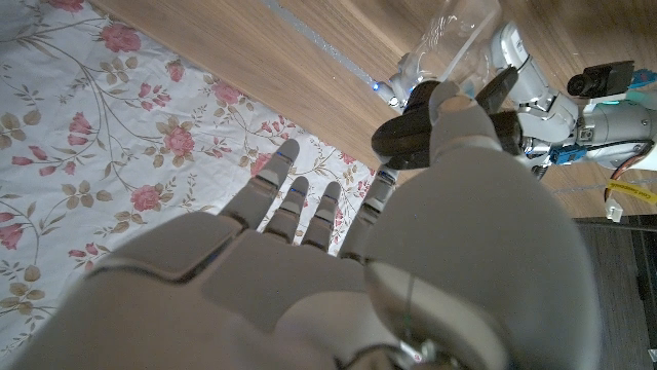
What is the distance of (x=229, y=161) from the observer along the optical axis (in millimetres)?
538

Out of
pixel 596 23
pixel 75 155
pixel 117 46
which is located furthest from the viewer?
pixel 117 46

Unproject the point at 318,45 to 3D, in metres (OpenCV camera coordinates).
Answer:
(-0.024, -0.236, 0.397)

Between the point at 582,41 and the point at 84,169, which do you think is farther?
the point at 84,169

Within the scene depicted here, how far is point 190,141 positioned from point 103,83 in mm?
163

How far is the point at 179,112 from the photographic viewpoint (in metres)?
0.50

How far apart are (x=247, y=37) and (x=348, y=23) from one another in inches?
7.53

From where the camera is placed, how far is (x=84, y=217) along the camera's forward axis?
403 millimetres

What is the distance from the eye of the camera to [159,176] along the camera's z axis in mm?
467

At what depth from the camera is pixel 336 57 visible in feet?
1.34

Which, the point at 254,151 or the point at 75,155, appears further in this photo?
the point at 254,151

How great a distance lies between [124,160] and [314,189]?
16.23 inches

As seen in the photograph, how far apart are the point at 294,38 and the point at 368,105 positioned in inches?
7.48

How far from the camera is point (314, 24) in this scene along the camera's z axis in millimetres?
363

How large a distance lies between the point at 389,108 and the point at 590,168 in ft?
1.51

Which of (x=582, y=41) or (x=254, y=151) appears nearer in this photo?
(x=582, y=41)

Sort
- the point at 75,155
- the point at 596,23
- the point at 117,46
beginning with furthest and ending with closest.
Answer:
1. the point at 117,46
2. the point at 75,155
3. the point at 596,23

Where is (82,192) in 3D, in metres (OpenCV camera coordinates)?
(-0.445, 0.000, 0.405)

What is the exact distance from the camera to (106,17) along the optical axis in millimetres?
440

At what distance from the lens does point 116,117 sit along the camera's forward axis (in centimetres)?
43.8

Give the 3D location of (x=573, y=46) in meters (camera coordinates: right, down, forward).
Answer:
(0.321, -0.180, 0.305)

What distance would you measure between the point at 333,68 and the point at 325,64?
1.5cm

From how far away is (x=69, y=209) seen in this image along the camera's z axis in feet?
1.29
